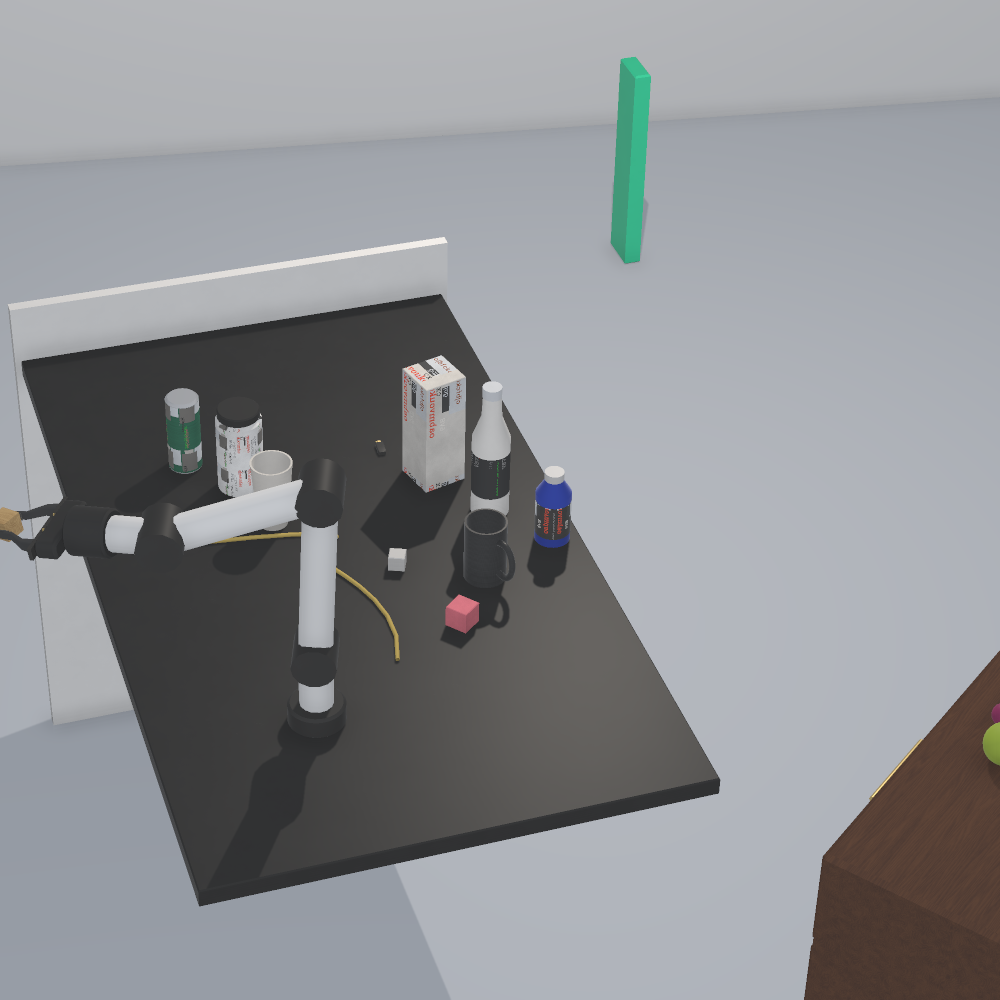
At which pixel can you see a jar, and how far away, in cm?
[237,443], 411.7 cm

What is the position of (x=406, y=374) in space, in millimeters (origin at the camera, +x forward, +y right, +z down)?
(4132, -144, -194)

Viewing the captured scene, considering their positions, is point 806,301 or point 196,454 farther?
point 806,301

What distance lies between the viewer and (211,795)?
3649 millimetres

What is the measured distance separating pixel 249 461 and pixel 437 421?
29.8 centimetres

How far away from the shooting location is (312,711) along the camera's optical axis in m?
3.736

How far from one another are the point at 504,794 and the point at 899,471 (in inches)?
87.26

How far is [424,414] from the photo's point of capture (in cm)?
412.4

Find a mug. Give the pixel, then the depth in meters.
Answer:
(487, 549), 3.978 meters

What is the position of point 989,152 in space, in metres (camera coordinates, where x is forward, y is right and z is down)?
(6.762, 1.238, -0.879)

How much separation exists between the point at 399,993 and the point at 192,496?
0.924 metres

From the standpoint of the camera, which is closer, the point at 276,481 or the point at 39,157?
the point at 276,481

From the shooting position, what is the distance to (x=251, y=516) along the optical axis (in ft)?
11.477

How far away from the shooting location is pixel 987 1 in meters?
6.818

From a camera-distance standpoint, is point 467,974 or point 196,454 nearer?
point 196,454

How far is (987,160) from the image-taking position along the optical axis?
6729 millimetres

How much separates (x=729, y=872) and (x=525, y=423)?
1.397 meters

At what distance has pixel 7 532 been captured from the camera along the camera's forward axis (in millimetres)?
3551

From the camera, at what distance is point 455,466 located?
4.215 m
